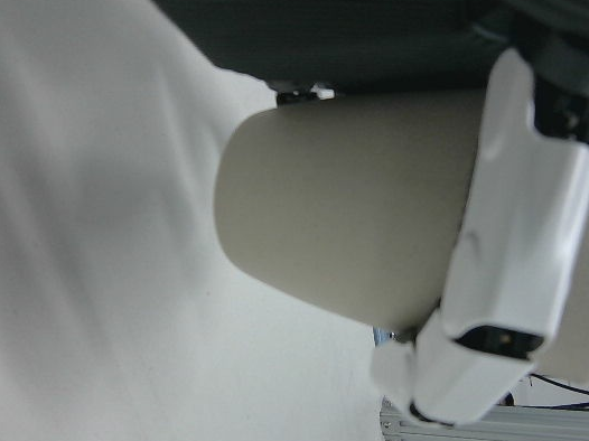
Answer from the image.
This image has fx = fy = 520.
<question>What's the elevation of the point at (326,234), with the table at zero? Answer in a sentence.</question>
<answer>It's 0.096 metres up.</answer>
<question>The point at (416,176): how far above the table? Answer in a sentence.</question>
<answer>It's 0.118 metres up.</answer>
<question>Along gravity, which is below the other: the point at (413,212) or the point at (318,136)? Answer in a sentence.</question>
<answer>The point at (318,136) is lower.</answer>
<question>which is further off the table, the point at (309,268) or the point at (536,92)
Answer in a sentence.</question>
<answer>The point at (536,92) is higher.</answer>
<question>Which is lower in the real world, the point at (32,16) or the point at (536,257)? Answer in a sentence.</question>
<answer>The point at (32,16) is lower.</answer>
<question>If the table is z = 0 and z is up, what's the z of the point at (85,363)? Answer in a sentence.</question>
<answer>Its height is 0.000 metres.</answer>
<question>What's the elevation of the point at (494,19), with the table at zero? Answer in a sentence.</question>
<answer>Its height is 0.133 metres.</answer>
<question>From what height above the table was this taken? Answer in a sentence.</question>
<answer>It's 0.131 metres up.</answer>
